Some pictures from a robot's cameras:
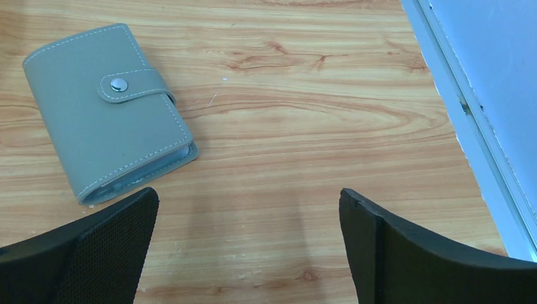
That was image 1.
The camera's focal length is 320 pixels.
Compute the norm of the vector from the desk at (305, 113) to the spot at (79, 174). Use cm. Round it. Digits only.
16
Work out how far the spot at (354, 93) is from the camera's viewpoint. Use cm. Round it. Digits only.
26
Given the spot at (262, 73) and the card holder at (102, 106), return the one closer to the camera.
card holder at (102, 106)
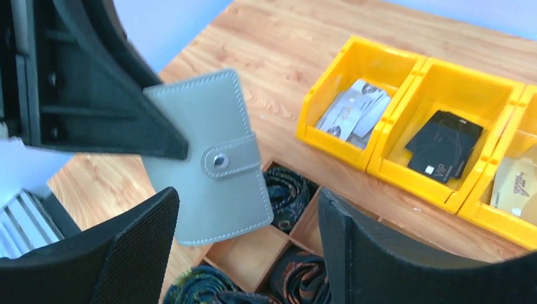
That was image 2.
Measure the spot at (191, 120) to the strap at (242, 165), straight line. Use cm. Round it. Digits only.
4
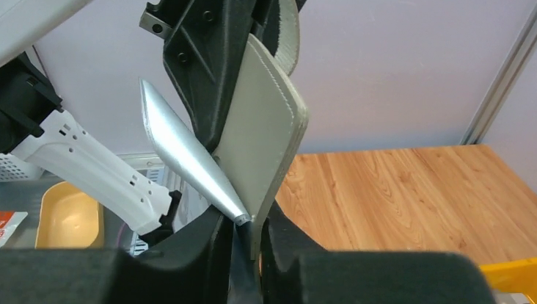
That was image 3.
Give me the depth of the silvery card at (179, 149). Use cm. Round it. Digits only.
12
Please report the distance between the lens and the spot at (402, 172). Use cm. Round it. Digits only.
75
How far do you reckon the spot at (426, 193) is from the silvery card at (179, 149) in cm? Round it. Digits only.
70
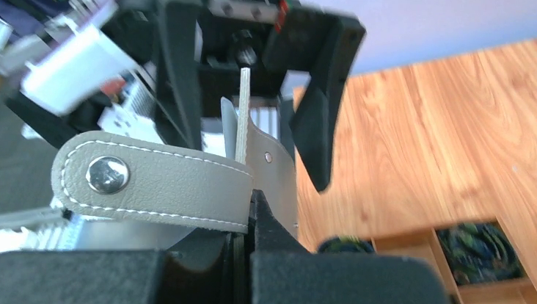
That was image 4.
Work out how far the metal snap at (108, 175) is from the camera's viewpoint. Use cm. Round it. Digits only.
8
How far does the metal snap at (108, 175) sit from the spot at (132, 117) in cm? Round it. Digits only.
44
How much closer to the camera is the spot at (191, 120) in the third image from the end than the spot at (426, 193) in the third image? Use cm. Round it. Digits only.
51
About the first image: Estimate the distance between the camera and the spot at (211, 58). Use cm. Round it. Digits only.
25
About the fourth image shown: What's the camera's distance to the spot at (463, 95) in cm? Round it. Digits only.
61
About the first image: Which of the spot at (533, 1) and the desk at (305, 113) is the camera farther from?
spot at (533, 1)
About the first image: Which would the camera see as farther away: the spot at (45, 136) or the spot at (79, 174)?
spot at (45, 136)
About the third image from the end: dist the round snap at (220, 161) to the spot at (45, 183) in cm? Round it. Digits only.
62
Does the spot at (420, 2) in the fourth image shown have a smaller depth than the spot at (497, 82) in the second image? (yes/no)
No.
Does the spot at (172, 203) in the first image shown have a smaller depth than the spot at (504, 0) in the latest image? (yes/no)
Yes.
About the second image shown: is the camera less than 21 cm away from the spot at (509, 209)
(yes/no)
No.
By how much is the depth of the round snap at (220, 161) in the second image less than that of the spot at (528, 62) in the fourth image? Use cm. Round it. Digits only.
42
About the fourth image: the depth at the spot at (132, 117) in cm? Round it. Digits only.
48
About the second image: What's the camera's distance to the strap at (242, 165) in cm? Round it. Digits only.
20
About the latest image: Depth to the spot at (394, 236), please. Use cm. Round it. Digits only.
46
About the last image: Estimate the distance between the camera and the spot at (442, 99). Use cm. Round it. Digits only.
62
